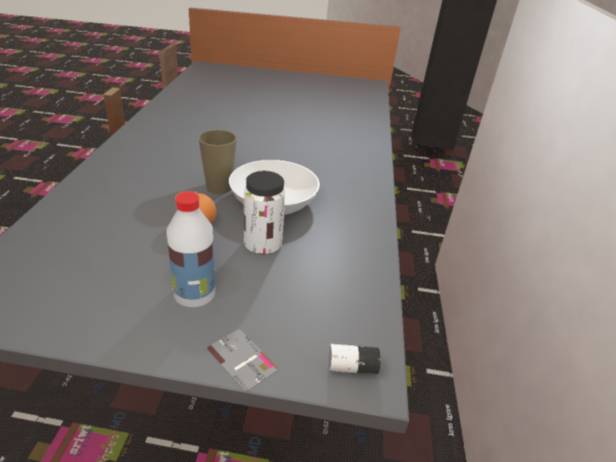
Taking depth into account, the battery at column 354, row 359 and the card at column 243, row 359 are 0.14m apart.
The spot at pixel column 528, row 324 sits 1.06m from the camera.
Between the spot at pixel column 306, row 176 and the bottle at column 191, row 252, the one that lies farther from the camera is the spot at pixel column 306, row 176.
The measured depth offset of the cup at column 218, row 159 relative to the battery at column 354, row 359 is 0.28m.
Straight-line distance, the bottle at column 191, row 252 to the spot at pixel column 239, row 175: 0.33m.
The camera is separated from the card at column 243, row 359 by 0.60m.
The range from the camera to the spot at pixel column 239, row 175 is 0.91m.
